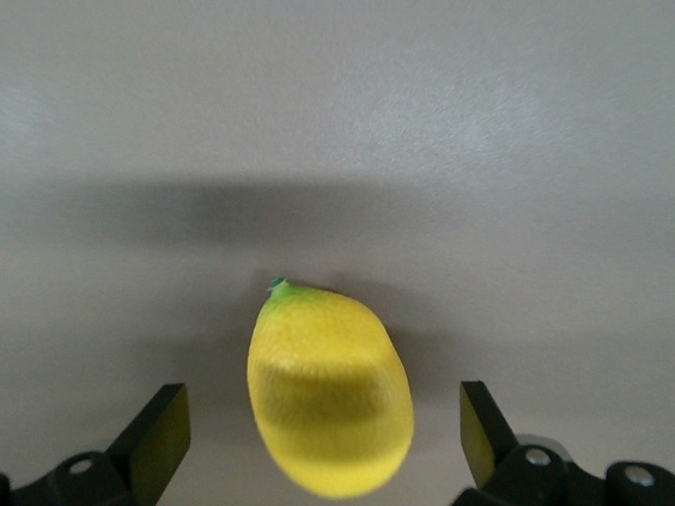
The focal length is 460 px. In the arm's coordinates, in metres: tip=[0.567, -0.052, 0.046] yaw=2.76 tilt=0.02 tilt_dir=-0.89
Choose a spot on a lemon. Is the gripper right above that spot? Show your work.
Lemon: at (330, 391)
Spot straight below the gripper: (325, 389)
Offset right in the image ≈ 0.002 m
Offset up in the image ≈ 0.002 m
Image right, in the arm's axes = (cos(yaw), sin(yaw)) = (cos(2.76), sin(2.76)) = (-0.928, 0.372)
Image up, in the arm's axes = (-sin(yaw), cos(yaw)) = (-0.372, -0.928)
Move = offset right × image right + offset up × image up = 0.002 × (-0.928, 0.372) + 0.002 × (-0.372, -0.928) = (-0.003, -0.001) m
Goal = tip + move = (0.567, -0.052) + (-0.003, -0.001) = (0.564, -0.053) m
Distance to move = √((-0.003)² + (-0.001)²) = 0.003 m
Lined up (within 0.02 m)? 0.003 < 0.02, so yes
